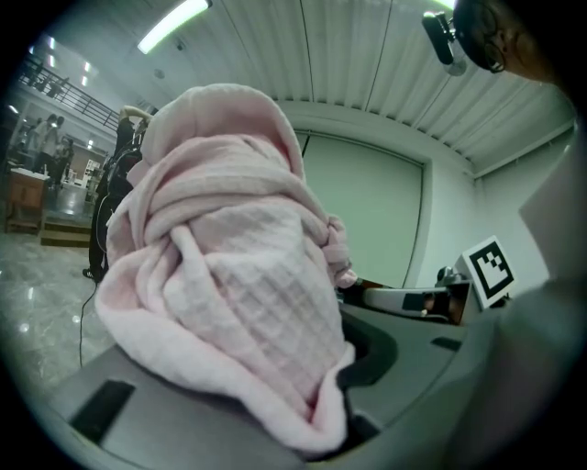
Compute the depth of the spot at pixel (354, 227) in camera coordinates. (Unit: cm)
159.5 cm
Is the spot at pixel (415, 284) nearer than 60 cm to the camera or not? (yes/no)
no
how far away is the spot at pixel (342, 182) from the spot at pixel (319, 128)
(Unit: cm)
87.7 cm
